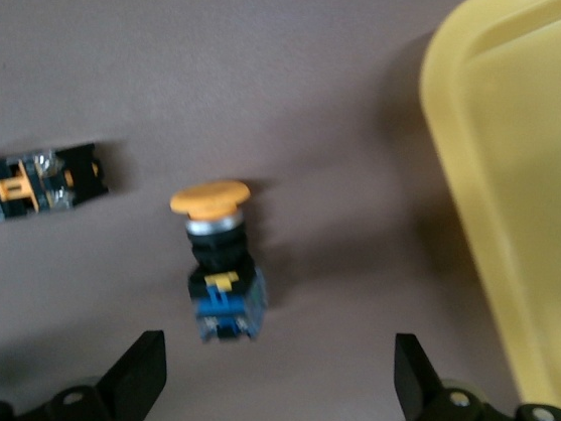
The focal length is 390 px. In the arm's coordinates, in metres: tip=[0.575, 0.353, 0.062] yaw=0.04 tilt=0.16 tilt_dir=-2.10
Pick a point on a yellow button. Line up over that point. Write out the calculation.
Yellow button: at (208, 201)
Where the gripper would land: (300, 277)
Error right in the image ~ -0.038 m
Error up in the image ~ 0.054 m
Image right, in the arm's axes = (cos(yaw), sin(yaw)) = (cos(0.04), sin(0.04)) = (0.999, 0.040)
Image up, in the arm's axes = (-sin(yaw), cos(yaw)) = (-0.040, 0.999)
Move = error right * image right + error up * image up = -0.038 * (0.999, 0.040) + 0.054 * (-0.040, 0.999) = (-0.040, 0.052) m
New position = tip + move = (0.575, 0.353) + (-0.040, 0.052) = (0.535, 0.405) m
Distance to move = sqrt((-0.040)**2 + 0.052**2) = 0.066 m
Lined up before the move (within 0.02 m)? 0.066 >= 0.02, so no
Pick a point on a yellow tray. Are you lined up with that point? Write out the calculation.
Yellow tray: at (526, 91)
Where the gripper would land: (300, 277)
Error right in the image ~ 0.112 m
Error up in the image ~ 0.104 m
Image right, in the arm's axes = (cos(yaw), sin(yaw)) = (cos(0.04), sin(0.04)) = (0.999, 0.040)
Image up, in the arm's axes = (-sin(yaw), cos(yaw)) = (-0.040, 0.999)
Move = error right * image right + error up * image up = 0.112 * (0.999, 0.040) + 0.104 * (-0.040, 0.999) = (0.108, 0.108) m
New position = tip + move = (0.575, 0.353) + (0.108, 0.108) = (0.683, 0.461) m
Distance to move = sqrt(0.108**2 + 0.108**2) = 0.153 m
Lined up (within 0.02 m)? 0.153 >= 0.02, so no
